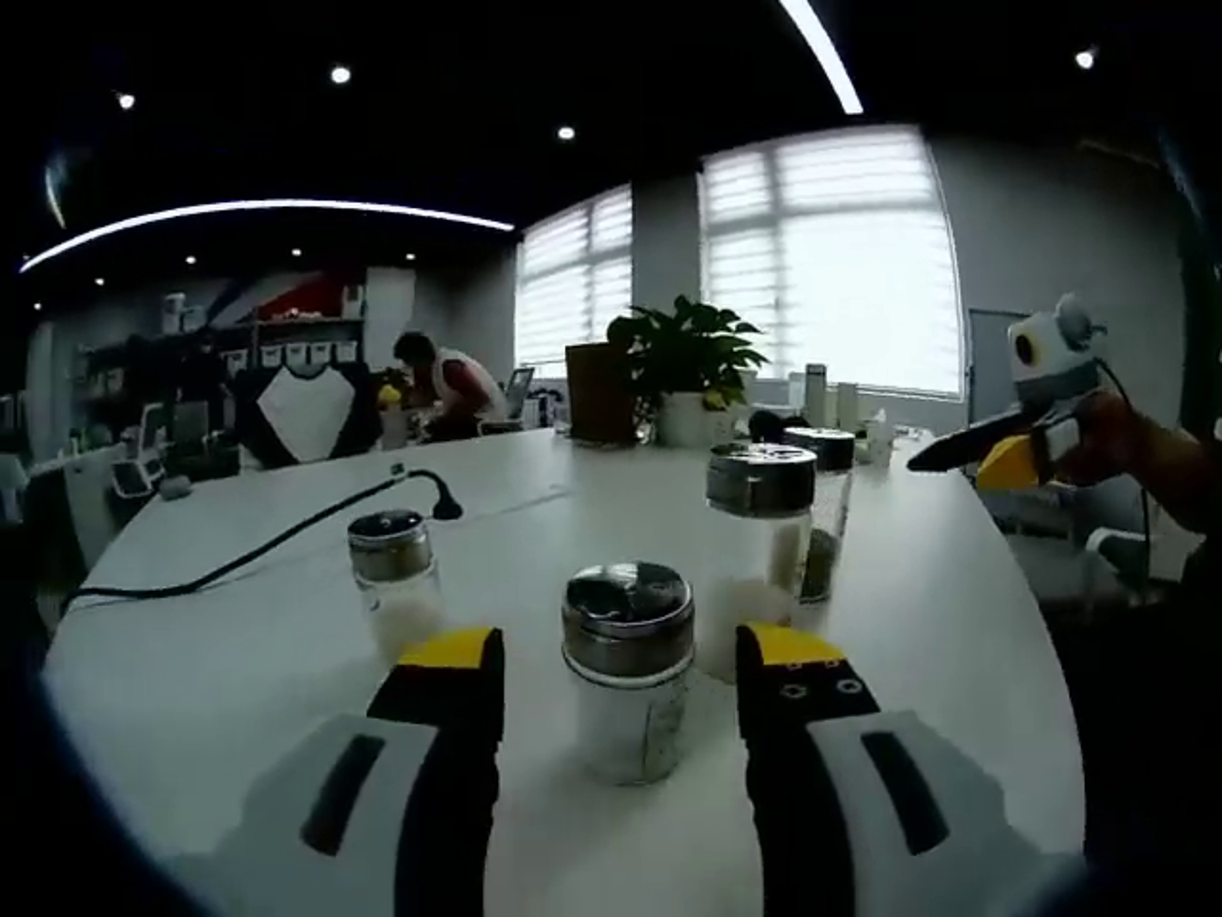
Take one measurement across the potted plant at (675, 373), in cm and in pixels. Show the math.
Actual span ≈ 28.9 cm
Edges: (634, 391), (748, 342)
Span in the image = √((748 − 634)² + (391 − 342)²) = 124 px
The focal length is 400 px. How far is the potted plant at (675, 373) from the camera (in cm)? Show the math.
Distance = focal length × actual span ÷ span in the image = 400 × 28.9 ÷ 124 = 93.2 cm
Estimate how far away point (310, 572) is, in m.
0.27
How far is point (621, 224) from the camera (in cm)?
298.6
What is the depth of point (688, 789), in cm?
11.8
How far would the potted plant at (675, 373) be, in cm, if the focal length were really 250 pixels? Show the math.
Distance = focal length × actual span ÷ span in the image = 250 × 28.9 ÷ 124 = 58.3 cm
